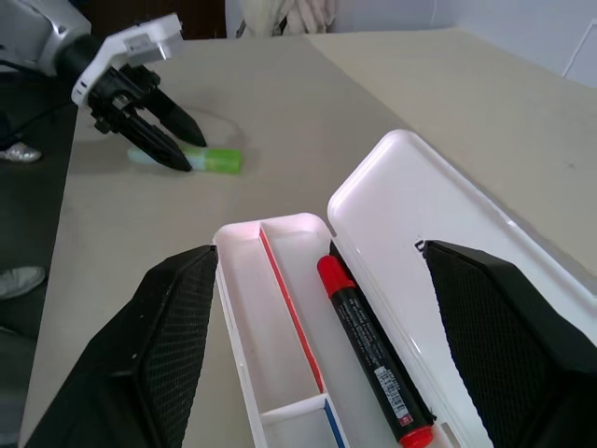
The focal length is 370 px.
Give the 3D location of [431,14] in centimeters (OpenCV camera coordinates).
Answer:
(31.1, -47.3, 81.8)

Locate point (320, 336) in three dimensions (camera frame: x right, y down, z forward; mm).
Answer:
(17, 73, 237)

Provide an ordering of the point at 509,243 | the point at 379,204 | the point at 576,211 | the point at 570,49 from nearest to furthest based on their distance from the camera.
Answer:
the point at 509,243 → the point at 379,204 → the point at 576,211 → the point at 570,49

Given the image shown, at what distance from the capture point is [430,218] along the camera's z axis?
22.7 cm

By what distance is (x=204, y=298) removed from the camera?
93mm

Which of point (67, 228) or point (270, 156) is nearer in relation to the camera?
point (67, 228)

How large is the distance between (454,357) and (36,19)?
0.38 m

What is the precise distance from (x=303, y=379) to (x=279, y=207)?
0.520ft

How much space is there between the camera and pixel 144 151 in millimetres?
348

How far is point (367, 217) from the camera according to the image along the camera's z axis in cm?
26.8

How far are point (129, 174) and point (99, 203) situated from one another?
4.5cm

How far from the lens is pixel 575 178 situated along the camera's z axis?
0.38m

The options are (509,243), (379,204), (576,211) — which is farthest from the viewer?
(576,211)

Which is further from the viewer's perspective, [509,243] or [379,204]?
[379,204]

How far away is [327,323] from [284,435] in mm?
75

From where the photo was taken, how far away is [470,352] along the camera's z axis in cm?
7.7

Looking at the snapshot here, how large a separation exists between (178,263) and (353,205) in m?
0.21

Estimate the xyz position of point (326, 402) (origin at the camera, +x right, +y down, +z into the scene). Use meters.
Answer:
(0.018, 0.098, 0.201)

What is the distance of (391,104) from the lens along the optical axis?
49.3 cm

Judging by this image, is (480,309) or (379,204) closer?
(480,309)

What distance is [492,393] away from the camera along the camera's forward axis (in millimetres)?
69

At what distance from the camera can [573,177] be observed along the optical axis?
0.38 m

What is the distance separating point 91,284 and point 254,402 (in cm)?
14.9
